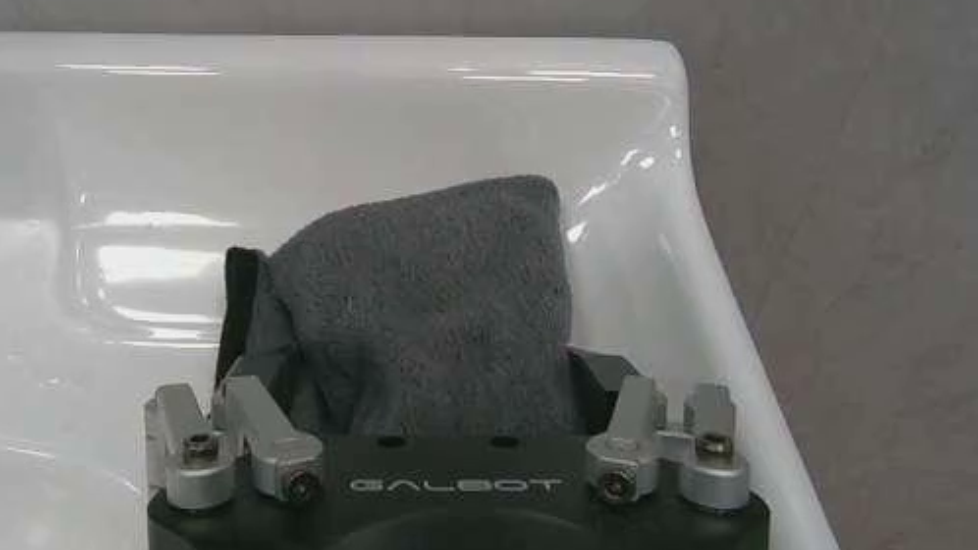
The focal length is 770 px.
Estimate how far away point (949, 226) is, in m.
0.335
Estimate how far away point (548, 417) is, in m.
0.181
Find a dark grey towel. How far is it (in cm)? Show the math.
Position in the image: (431, 256)
Edges: (252, 322), (570, 303)
Size in pixels = sqrt((570 - 252)^2 + (322 - 303)^2) = 319 px
Real size ≈ 9.1 cm
Distance = focal length * real size / size in pixels = 770 * 9.1 / 319 = 22.0 cm
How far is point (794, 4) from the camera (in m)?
0.267
